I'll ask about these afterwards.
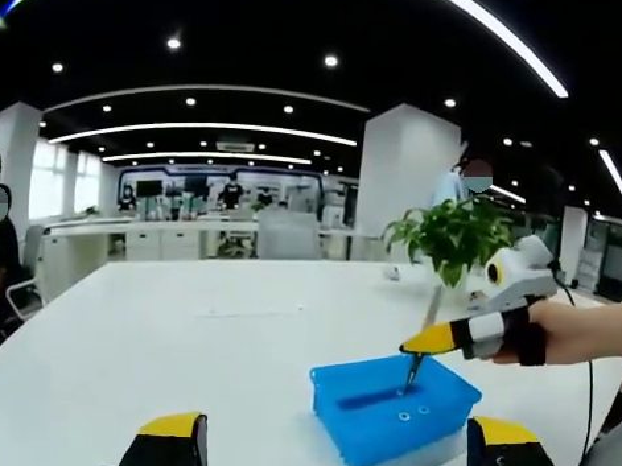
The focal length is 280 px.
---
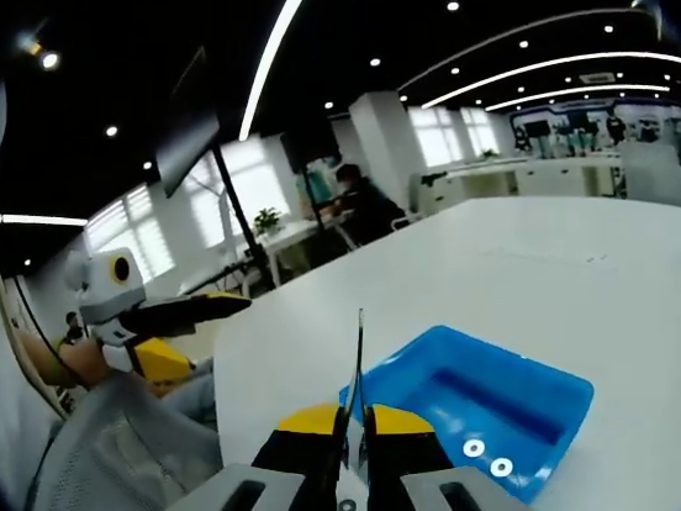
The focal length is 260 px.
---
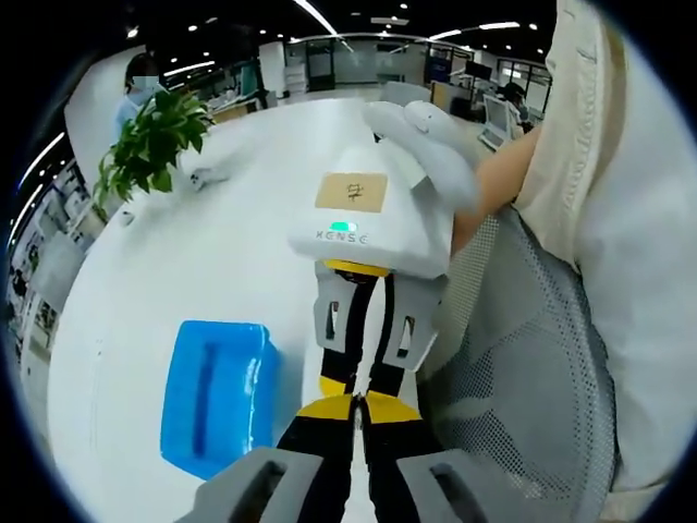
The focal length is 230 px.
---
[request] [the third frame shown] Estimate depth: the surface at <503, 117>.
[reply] 42 inches
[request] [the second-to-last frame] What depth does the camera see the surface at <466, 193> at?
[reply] 110 inches
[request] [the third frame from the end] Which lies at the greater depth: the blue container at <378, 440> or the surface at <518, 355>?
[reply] the surface at <518, 355>
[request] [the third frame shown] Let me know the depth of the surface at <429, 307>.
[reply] 5 inches
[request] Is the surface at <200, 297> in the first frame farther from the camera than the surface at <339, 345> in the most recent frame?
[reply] yes
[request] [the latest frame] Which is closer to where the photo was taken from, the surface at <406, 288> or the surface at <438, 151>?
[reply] the surface at <438, 151>
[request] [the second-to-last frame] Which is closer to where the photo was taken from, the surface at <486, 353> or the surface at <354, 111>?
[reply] the surface at <486, 353>
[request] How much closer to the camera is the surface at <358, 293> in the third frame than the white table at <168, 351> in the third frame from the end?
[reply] 9 inches
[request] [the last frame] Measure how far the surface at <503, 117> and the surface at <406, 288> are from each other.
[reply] 69 inches
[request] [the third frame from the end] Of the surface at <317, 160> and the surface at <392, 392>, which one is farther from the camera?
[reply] the surface at <317, 160>
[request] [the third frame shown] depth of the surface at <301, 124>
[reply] 29 inches
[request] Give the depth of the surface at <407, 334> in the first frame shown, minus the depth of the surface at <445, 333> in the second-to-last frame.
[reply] 12 inches
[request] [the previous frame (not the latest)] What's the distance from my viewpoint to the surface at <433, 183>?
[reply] 128 inches
